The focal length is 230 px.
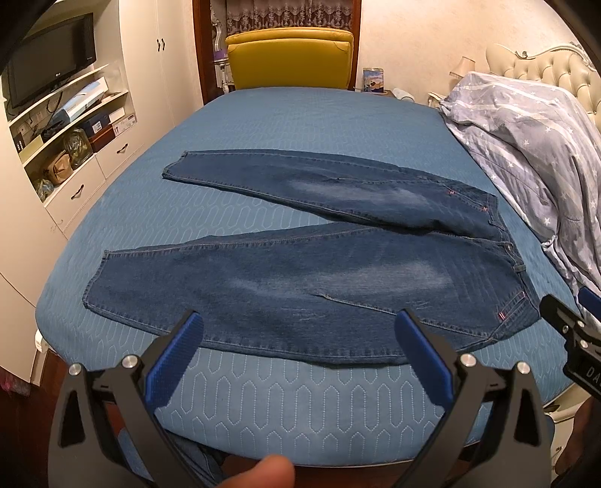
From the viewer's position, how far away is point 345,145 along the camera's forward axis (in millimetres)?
674

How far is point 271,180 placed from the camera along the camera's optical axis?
20.54 inches

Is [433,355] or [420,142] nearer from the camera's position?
[433,355]

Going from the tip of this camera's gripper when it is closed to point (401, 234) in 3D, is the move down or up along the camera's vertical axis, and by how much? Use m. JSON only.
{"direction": "up", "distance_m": 0.060}

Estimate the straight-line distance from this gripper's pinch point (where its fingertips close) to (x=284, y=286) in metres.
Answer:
0.22

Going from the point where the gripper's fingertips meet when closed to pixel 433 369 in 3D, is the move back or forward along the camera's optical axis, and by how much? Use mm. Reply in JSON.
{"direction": "back", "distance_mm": 62}

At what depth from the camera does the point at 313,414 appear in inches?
9.16

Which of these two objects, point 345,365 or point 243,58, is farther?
point 243,58

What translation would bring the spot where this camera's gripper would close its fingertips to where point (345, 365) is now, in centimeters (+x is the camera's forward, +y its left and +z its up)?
(14.4, -6.2, -12.3)

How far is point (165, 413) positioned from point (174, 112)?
2.33 m

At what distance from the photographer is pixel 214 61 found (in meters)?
1.89

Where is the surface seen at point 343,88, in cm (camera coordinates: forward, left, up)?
(137.0, -32.4, 114.8)

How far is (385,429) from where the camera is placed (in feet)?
0.69

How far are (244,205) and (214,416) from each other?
1.309ft

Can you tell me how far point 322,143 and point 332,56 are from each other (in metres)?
1.01

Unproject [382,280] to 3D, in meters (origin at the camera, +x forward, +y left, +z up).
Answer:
(0.355, -0.135, -0.054)

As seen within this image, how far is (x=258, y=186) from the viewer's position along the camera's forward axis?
20.02 inches

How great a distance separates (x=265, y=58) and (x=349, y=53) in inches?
21.91

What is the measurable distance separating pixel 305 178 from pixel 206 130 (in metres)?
0.56

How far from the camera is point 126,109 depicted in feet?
3.80

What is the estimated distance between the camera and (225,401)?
0.787 ft

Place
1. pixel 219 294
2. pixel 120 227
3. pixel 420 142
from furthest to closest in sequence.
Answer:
1. pixel 420 142
2. pixel 120 227
3. pixel 219 294

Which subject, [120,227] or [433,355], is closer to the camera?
[433,355]

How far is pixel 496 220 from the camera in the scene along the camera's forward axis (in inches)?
17.23

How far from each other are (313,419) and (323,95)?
141.1 cm

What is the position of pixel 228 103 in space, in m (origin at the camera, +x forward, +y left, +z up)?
(1.057, 0.384, 0.791)

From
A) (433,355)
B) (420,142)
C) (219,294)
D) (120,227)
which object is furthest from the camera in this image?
(420,142)
